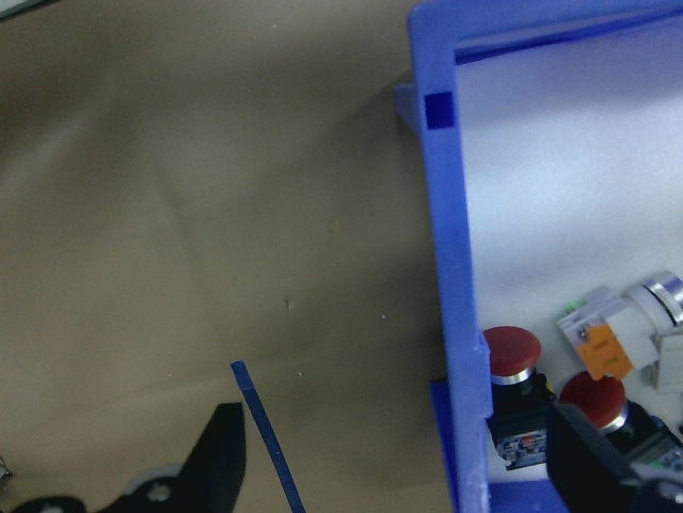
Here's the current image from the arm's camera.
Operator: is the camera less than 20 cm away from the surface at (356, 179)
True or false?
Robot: False.
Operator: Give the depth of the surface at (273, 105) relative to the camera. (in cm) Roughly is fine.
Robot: Approximately 26 cm.
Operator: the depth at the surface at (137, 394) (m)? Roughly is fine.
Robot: Approximately 0.33 m.
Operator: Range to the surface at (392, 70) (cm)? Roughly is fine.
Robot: Approximately 25 cm.
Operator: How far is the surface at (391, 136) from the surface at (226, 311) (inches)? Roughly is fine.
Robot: Approximately 6 in.
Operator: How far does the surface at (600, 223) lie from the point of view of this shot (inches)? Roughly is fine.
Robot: Approximately 11 in.
